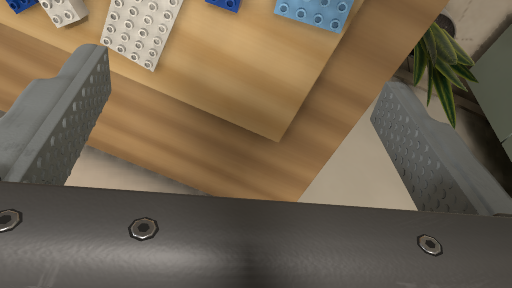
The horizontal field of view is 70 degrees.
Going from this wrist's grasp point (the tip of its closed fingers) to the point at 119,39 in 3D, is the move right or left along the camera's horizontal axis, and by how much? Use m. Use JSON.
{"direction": "left", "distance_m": 0.143}

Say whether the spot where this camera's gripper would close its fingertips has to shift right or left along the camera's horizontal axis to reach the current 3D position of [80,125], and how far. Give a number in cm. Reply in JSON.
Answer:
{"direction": "left", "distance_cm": 5.2}

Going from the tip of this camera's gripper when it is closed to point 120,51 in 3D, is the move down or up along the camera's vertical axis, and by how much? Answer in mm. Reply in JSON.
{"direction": "up", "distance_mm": 76}

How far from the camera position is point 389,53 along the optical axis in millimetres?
368

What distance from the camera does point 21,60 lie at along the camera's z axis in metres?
0.452

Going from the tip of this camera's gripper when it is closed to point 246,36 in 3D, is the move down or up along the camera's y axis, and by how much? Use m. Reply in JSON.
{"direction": "up", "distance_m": 0.085}

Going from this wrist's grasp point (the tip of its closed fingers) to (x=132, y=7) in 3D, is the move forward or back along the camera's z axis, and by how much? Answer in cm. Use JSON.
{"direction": "forward", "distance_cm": 20.9}

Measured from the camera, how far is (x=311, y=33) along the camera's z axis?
0.356 meters

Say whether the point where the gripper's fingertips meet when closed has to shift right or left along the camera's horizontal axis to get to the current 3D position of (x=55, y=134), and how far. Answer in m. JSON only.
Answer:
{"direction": "left", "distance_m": 0.051}

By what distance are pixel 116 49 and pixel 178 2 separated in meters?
0.093

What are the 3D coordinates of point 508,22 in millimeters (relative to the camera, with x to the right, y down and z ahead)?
(764, -367, 1103)

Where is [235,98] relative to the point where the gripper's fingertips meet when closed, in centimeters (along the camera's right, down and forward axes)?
(-2.1, -2.8, 26.8)

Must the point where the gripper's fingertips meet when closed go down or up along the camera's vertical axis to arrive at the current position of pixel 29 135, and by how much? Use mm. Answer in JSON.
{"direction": "down", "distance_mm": 22}

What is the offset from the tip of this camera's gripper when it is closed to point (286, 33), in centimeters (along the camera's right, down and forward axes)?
(3.2, -8.5, 21.0)

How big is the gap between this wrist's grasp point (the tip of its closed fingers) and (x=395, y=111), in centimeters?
5.8

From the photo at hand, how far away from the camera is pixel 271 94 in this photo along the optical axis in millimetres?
407

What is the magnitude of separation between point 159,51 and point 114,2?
0.205 ft

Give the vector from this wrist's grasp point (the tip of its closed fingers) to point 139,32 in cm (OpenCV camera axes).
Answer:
(-11.8, -9.1, 22.5)

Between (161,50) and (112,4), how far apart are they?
0.063 metres

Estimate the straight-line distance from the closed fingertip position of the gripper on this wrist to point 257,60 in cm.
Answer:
24.2
